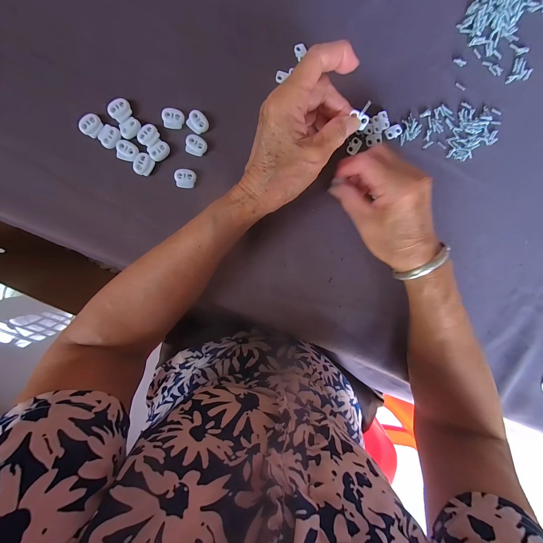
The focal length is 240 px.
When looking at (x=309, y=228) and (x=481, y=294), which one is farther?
(x=481, y=294)

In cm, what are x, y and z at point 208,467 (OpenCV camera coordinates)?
(-4.3, 13.4, 16.5)

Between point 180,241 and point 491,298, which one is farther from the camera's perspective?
point 491,298

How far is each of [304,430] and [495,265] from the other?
30.9 centimetres

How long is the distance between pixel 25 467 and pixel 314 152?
0.922ft

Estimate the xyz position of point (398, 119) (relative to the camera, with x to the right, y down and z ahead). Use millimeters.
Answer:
(144, -173, 275)

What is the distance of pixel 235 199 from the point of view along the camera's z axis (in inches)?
8.27

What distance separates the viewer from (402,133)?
0.897ft

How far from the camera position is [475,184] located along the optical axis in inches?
11.43

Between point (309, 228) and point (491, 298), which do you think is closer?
point (309, 228)

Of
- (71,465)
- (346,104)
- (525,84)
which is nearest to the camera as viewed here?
(71,465)

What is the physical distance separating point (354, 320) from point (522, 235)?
0.782 ft

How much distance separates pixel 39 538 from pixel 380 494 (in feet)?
0.731

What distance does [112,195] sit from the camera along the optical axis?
0.264 metres

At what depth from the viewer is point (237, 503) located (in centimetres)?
15.0

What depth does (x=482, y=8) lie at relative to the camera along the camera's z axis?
26.2cm

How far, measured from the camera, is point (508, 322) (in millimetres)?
317

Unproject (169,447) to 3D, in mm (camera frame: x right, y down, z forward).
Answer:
(-74, 128, 175)

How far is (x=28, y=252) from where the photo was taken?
24.77 inches

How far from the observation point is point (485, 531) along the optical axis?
0.187 meters

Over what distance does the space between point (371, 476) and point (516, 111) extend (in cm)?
42.3

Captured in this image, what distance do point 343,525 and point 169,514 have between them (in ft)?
0.365

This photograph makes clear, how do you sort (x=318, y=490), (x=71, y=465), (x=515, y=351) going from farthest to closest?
(x=515, y=351) > (x=318, y=490) > (x=71, y=465)
